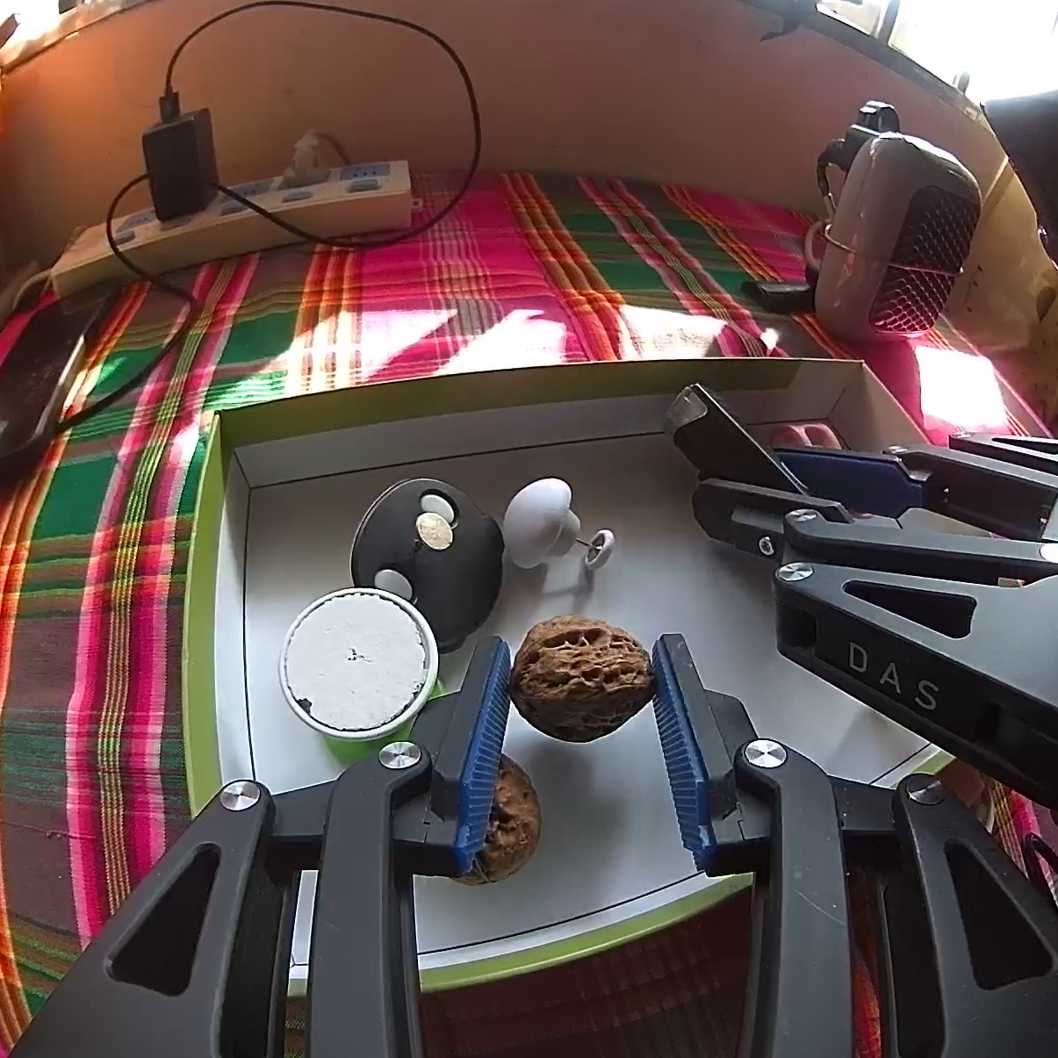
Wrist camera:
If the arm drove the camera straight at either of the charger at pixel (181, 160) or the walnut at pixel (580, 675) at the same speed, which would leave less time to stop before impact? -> The walnut.
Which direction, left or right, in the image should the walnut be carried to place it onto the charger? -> Left.
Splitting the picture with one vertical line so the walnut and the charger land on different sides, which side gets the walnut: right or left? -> Right.
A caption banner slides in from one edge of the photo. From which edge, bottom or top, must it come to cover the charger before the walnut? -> Top.
